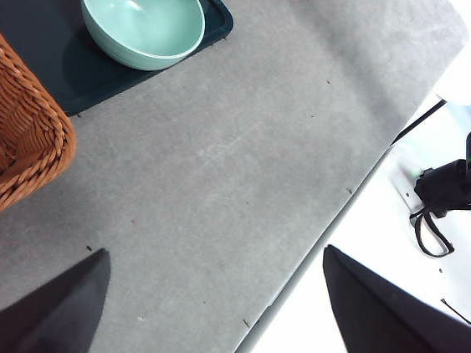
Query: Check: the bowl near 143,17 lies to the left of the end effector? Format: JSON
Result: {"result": true}
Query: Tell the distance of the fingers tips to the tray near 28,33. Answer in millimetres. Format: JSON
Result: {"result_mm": 329}
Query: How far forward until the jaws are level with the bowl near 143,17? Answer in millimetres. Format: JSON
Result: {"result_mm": 349}
